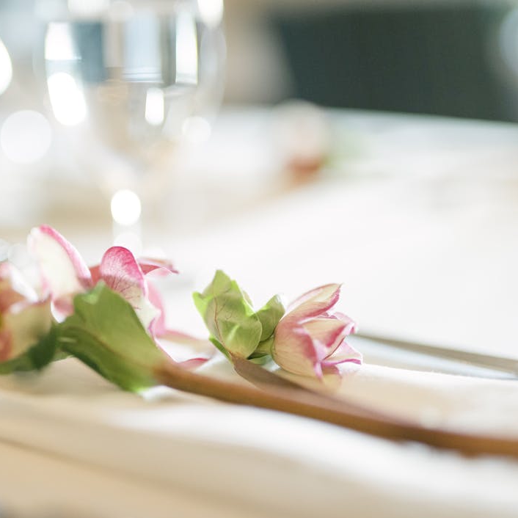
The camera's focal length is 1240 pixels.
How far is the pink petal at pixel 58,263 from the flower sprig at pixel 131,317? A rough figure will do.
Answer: approx. 27 millimetres
